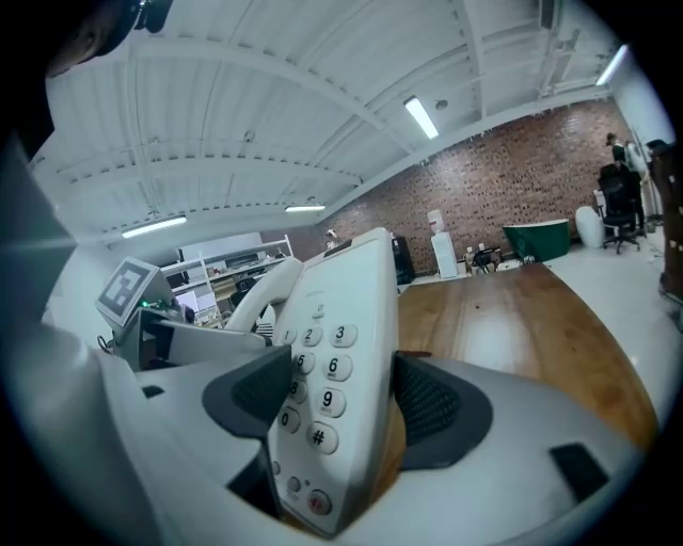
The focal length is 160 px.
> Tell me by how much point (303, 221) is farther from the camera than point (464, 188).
2.36 m
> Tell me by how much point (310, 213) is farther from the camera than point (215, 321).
3.11 m
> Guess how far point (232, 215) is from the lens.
3.18 m
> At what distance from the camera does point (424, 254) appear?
3.30 m
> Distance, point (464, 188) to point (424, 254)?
1.58 m
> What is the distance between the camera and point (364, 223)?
4.12 m
